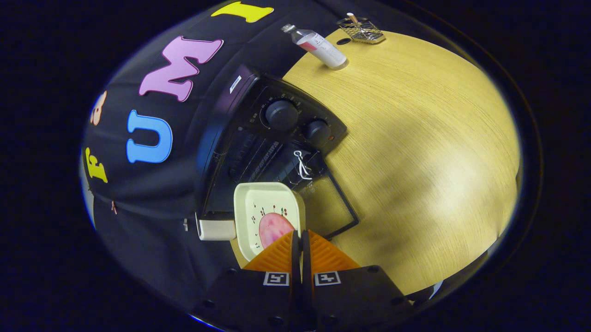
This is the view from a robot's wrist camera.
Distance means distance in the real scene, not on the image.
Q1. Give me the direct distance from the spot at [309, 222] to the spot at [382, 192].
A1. ~16.2 cm

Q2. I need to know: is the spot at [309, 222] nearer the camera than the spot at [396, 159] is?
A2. no

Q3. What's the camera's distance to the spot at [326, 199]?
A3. ~27.2 cm

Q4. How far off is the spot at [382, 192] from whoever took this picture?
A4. ~20.2 cm

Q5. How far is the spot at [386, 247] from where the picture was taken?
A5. ~17.8 cm

